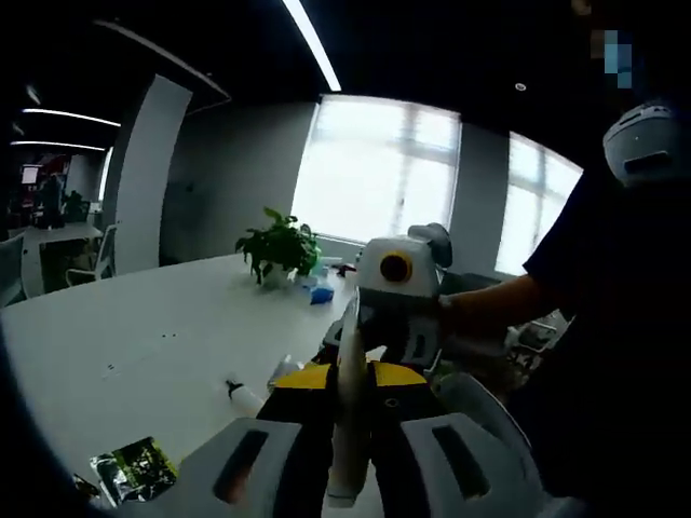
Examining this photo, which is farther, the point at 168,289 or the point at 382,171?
the point at 382,171

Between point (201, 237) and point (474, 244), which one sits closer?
point (474, 244)

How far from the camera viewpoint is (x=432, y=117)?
225.8 cm

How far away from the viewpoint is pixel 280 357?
1.741ft

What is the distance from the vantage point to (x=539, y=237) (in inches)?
85.46

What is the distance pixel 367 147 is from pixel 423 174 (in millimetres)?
721

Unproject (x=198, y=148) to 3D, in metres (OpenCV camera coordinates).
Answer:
(-2.417, -1.767, 2.756)

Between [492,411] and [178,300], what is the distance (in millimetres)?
925

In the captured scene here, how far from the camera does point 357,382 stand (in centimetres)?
9.8

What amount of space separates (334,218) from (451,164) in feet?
5.015

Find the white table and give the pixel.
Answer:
(139, 335)

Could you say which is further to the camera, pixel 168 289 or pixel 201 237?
pixel 201 237

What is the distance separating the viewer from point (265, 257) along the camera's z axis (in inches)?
38.75

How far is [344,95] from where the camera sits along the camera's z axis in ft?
7.681

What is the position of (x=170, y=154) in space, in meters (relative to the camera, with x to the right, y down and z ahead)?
(-2.351, -1.365, 2.077)

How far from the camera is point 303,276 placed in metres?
1.109

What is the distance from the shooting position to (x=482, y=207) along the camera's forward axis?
7.466ft

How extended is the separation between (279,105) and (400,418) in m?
3.410
